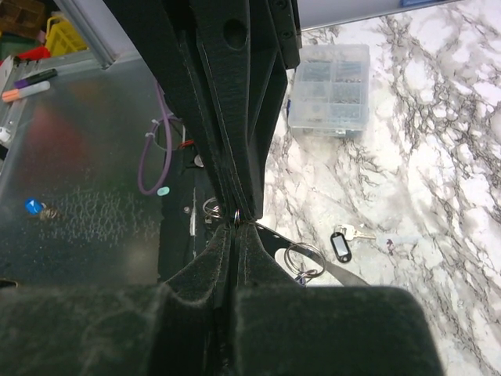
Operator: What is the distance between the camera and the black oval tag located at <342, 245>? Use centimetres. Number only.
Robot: 46.5
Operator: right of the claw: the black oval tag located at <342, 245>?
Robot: yes
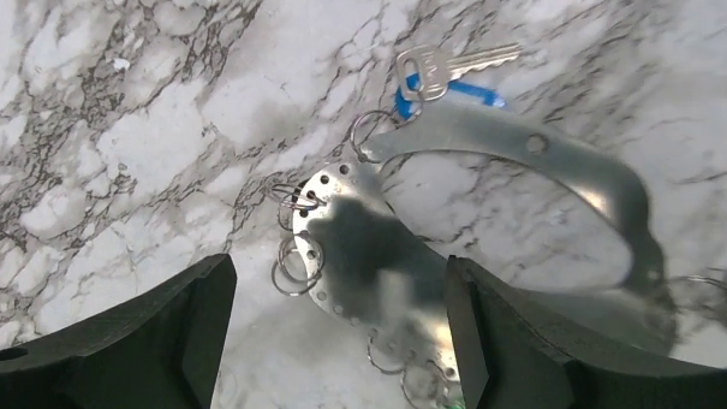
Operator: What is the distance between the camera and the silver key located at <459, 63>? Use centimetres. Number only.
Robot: 20.5
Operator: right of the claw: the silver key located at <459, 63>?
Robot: yes
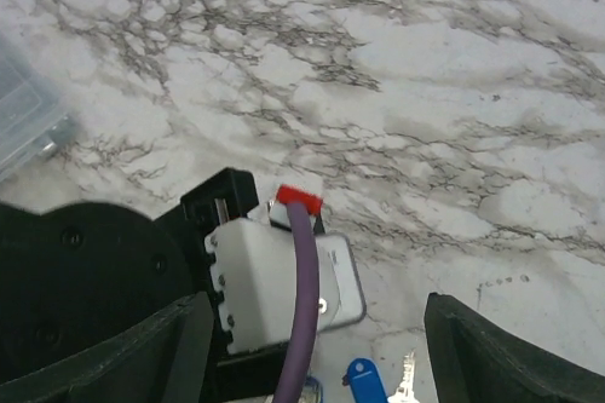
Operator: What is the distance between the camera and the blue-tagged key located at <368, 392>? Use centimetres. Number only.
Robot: 34.0
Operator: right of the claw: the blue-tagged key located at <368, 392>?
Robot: yes
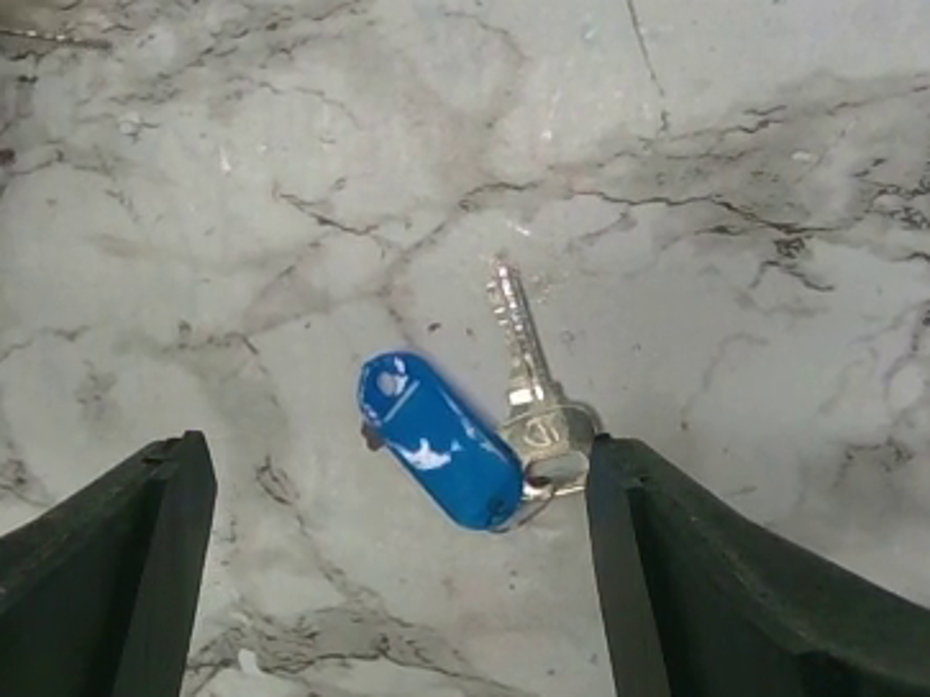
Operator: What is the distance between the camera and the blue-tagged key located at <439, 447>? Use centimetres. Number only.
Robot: 23.4
